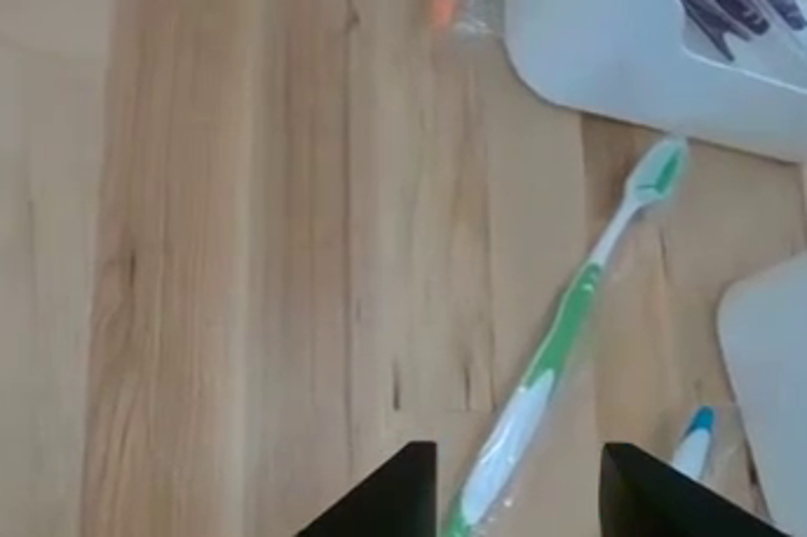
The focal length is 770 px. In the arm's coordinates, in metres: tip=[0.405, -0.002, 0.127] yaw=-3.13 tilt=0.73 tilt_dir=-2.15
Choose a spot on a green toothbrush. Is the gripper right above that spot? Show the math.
Green toothbrush: at (554, 345)
Spot straight below the gripper: (277, 496)
Gap right in the image ≈ 0.099 m
Gap up in the image ≈ 0.056 m
Image right, in the arm's axes = (cos(yaw), sin(yaw)) = (cos(-3.13), sin(-3.13)) = (-1.000, -0.012)
Image up, in the arm's axes = (-sin(yaw), cos(yaw)) = (0.012, -1.000)
Move = gap right · image right + gap up · image up = 0.099 · (-1.000, -0.012) + 0.056 · (0.012, -1.000) = (-0.098, -0.057) m
New position = tip + move = (0.405, -0.002) + (-0.098, -0.057) = (0.307, -0.059) m
Length of the move = √((-0.098)² + (-0.057)²) = 0.113 m
Lined up (within 0.02 m)? 0.113 ≥ 0.02, so no
